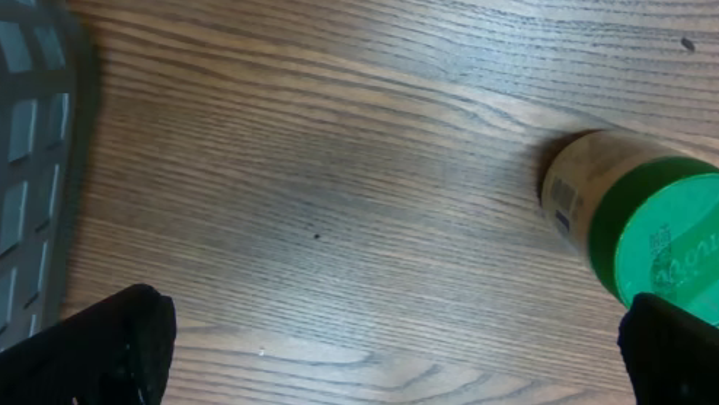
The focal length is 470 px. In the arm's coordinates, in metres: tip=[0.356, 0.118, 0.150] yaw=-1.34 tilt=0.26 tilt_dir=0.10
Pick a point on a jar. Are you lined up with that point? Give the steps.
Jar: pixel (671, 226)
Going straight down, the gripper lands at: (381, 153)
Gap right in the image ≈ 0.107 m
Gap up in the image ≈ -0.010 m
Image right, in the arm's axes = (cos(yaw), sin(yaw)) = (cos(-1.34), sin(-1.34)) = (0.229, -0.973)
Image up, in the arm's axes = (-sin(yaw), cos(yaw)) = (0.973, 0.229)
Move = gap right × image right + gap up × image up = 0.107 × (0.229, -0.973) + (-0.010) × (0.973, 0.229) = (0.015, -0.106) m
Target = tip + move = (0.356, 0.118) + (0.015, -0.106) = (0.371, 0.012) m
Length of the move = √(0.015² + (-0.106)²) = 0.107 m
Lined up (within 0.02 m)? 0.107 ≥ 0.02, so no
